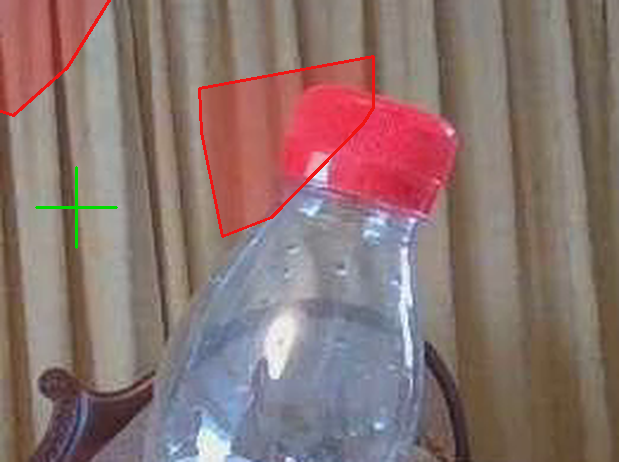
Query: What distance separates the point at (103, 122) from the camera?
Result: Roughly 2.3 metres.
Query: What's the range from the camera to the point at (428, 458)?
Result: Maybe 1.6 metres.
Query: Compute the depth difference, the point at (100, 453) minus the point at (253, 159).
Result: Depth difference is -0.7 metres.
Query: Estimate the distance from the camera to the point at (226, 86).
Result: It's about 2.5 metres away.
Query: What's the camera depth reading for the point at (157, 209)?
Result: I'd estimate 2.4 metres.
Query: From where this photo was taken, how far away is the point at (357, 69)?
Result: I'd say 2.5 metres.
